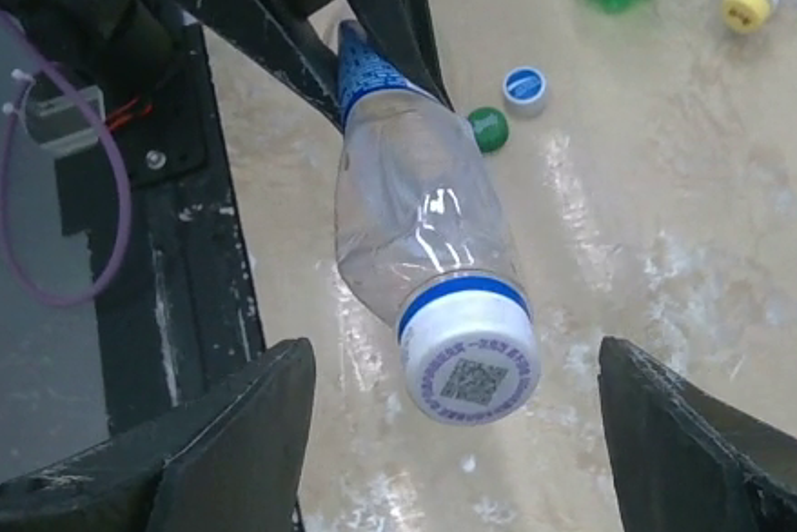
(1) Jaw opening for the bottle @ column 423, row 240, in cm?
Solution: 4.7
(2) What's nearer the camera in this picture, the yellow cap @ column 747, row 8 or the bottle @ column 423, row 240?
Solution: bottle
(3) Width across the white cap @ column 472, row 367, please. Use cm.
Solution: 2.8
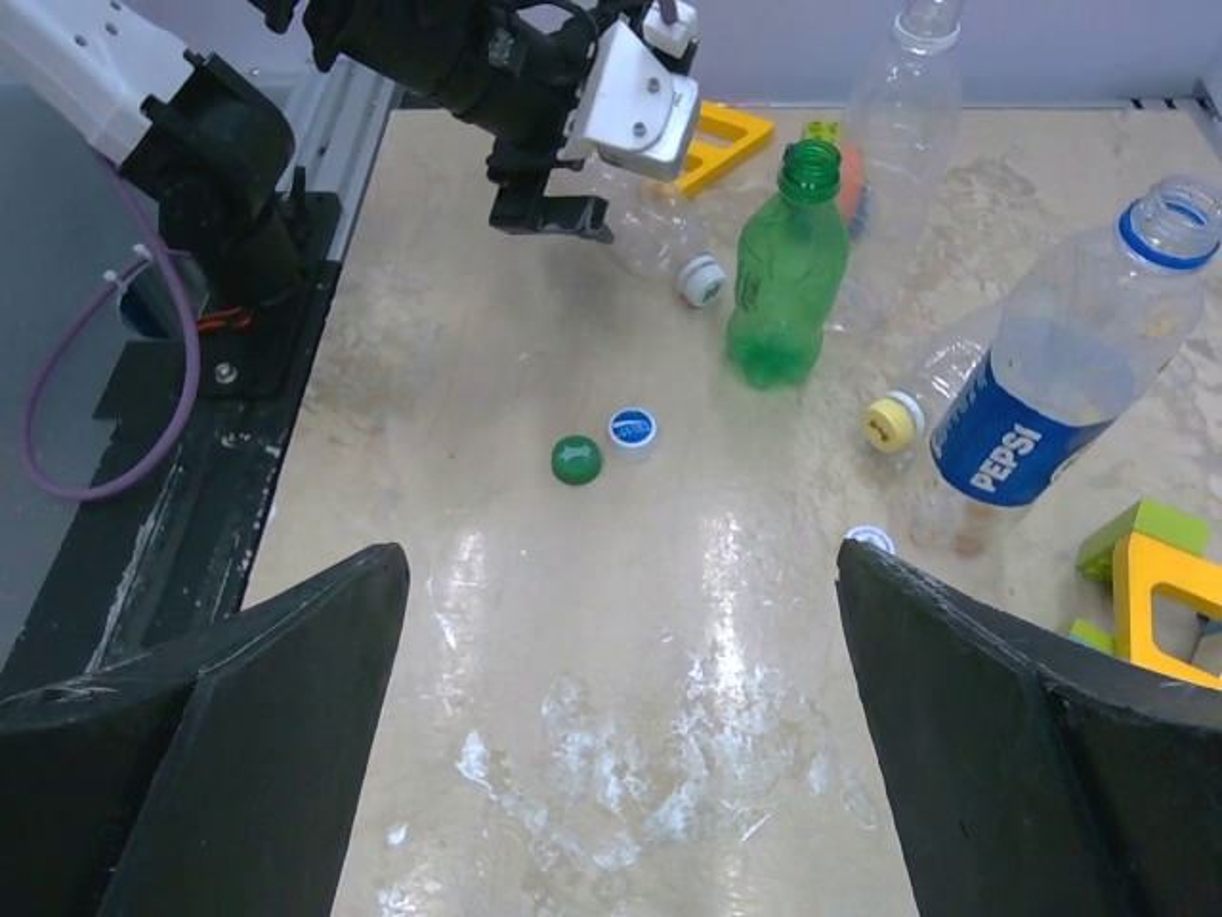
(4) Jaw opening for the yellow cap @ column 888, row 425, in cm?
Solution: 2.7
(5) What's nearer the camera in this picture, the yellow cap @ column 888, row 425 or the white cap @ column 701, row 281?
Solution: yellow cap
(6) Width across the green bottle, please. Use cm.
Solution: 5.8
